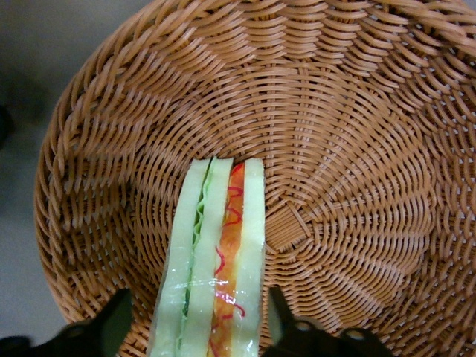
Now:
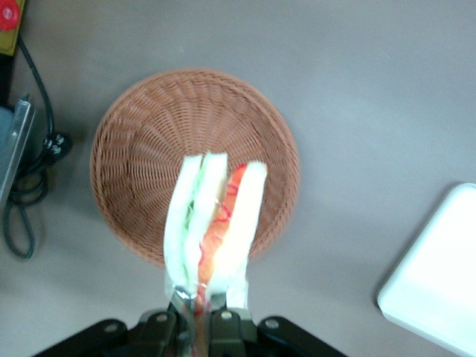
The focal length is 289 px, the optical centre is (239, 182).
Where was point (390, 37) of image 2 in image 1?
out of view
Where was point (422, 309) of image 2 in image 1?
out of view
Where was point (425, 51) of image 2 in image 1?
out of view
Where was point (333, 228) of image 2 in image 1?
out of view
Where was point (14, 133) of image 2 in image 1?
out of view
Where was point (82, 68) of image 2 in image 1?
out of view
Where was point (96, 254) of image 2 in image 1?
hidden
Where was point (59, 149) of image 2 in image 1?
out of view
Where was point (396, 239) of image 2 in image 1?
out of view
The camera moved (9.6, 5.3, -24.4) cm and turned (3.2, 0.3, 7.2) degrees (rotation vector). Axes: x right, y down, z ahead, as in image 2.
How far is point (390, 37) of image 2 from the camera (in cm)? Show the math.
Same point in image 1: out of view, so can't triangulate
Estimated depth ~ 41.8 cm
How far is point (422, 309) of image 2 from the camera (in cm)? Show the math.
Same point in image 1: out of view, so can't triangulate
Estimated depth ~ 51.3 cm
